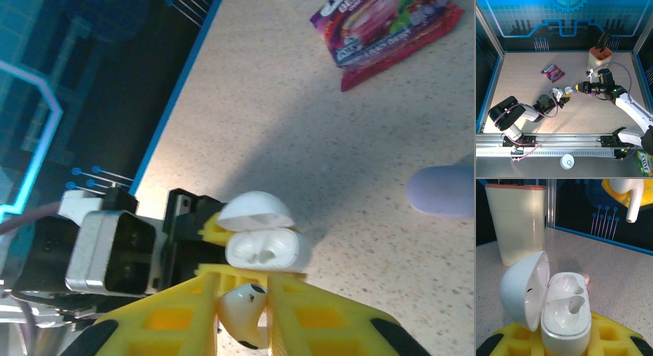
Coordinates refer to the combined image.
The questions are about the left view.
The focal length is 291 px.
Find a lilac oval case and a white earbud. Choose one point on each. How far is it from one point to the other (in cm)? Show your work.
Lilac oval case: pixel (444, 190), depth: about 22.6 cm
White earbud: pixel (242, 314), depth: about 8.6 cm
Offset in the image plane: about 16.5 cm
Depth offset = 22.6 - 8.6 = 14.0 cm
Distance = sqrt(offset in the image plane^2 + depth offset^2) = sqrt(16.5^2 + 14.0^2) = 21.6 cm
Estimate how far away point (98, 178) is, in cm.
70.9
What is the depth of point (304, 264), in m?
0.15
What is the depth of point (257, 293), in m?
0.09
